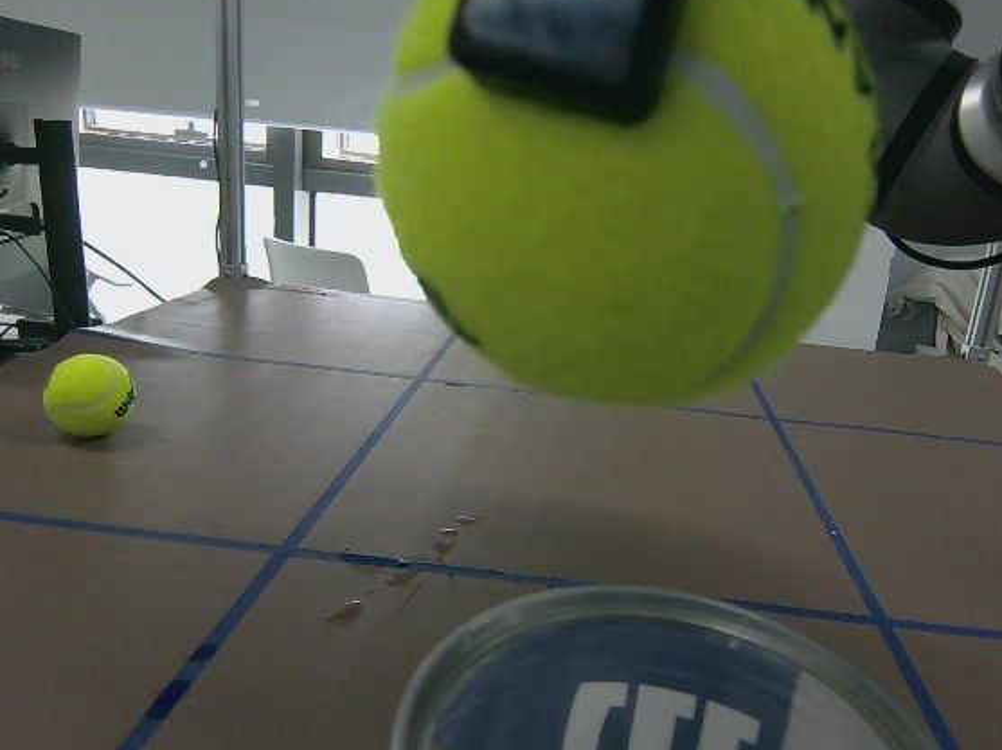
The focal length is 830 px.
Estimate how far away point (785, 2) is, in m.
0.089
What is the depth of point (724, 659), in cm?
49.4
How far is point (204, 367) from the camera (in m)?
0.896
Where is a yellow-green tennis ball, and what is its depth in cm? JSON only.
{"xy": [90, 391], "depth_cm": 67.6}
